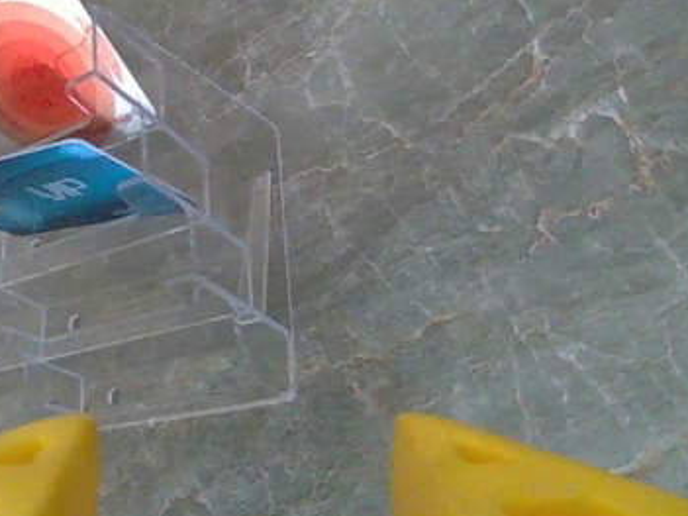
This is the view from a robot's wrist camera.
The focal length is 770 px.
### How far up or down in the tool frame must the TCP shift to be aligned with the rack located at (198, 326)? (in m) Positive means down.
0.107

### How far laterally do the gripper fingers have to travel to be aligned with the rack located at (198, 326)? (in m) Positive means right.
-0.018

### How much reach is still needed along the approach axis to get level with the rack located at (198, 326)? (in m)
0.161

